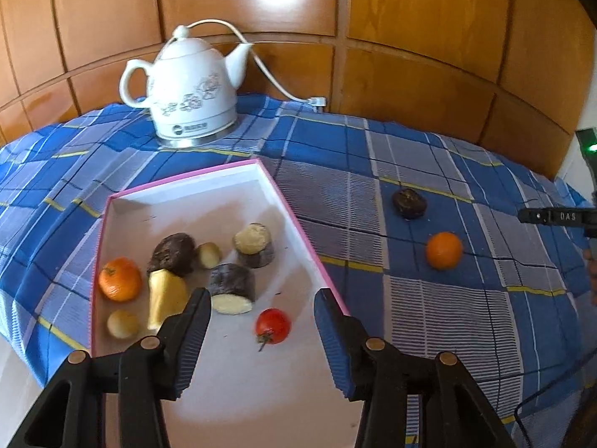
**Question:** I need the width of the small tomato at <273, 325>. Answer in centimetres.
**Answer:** 2.7 centimetres.

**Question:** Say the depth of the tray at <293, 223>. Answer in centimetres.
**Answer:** 22.9 centimetres.

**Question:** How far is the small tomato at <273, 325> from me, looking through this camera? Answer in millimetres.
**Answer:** 169 millimetres.

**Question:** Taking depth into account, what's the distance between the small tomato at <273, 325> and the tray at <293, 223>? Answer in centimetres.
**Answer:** 9.5 centimetres.

